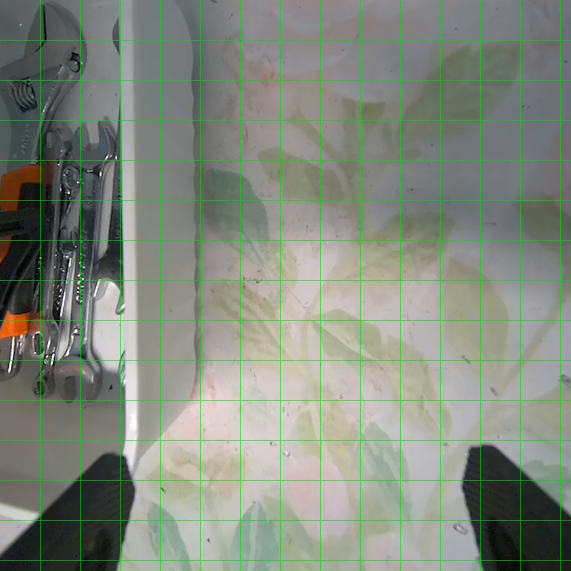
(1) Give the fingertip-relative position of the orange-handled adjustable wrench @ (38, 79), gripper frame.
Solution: 14.8cm to the left, then 5.8cm up, then 18.7cm forward.
